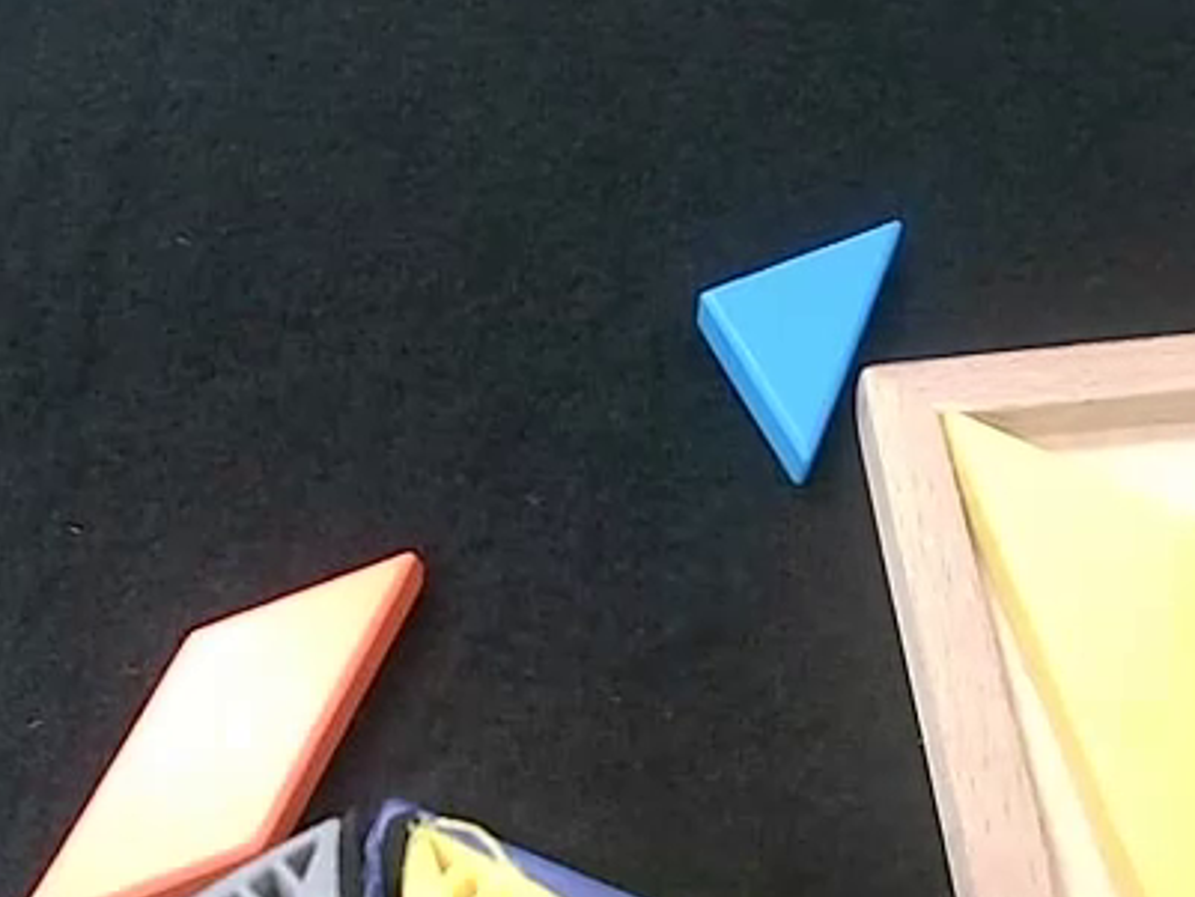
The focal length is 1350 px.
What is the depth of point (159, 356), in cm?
22.5
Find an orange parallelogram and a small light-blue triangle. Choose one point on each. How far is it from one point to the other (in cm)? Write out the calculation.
Orange parallelogram: at (227, 749), depth: about 18.6 cm
Small light-blue triangle: at (800, 329), depth: about 20.3 cm
Offset across the image: about 10.3 cm
Depth offset = 20.3 - 18.6 = 1.7 cm
Straight-line distance = sqrt(offset across the image^2 + depth offset^2) = sqrt(10.3^2 + 1.7^2) = 10.4 cm
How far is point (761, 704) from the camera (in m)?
0.18
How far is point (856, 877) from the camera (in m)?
0.17
